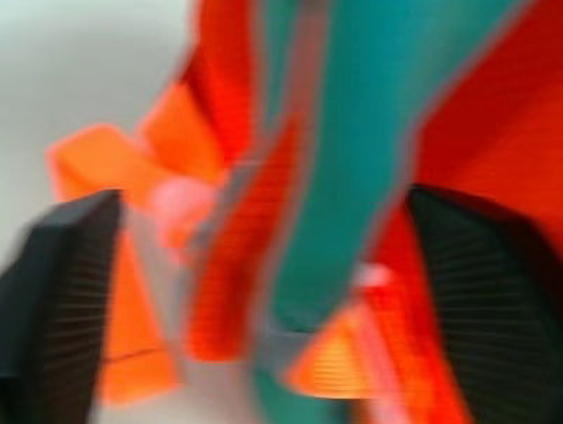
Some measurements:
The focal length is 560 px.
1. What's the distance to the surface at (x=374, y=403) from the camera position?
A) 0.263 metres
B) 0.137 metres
B
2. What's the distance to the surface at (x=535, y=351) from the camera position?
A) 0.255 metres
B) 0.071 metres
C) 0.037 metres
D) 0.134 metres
B
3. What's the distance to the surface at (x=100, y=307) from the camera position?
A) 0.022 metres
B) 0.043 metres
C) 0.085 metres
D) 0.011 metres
C
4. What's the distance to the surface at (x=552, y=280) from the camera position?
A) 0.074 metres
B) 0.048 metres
A
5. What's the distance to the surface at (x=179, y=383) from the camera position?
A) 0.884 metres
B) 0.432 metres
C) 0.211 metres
C
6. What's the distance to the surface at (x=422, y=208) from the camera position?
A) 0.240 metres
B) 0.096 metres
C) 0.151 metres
B
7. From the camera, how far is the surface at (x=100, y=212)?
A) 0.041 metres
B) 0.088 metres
B
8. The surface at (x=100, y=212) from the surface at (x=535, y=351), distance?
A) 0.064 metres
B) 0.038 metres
A
